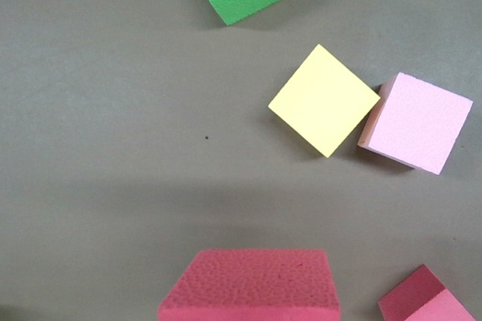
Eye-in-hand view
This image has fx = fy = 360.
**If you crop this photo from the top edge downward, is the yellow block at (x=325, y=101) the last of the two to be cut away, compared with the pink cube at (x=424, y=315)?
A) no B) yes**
A)

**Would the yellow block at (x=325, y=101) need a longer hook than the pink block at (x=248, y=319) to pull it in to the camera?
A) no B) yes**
B)

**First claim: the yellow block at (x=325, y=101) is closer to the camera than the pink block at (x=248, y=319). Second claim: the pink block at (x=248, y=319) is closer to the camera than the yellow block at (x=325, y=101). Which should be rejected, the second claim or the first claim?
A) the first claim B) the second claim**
A)

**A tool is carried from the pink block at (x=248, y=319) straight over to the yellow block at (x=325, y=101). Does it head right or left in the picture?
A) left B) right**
B)

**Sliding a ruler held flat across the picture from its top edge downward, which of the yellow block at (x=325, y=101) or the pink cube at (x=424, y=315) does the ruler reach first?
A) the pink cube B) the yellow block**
B)

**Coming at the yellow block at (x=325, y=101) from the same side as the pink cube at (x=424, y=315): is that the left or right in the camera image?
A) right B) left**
A)

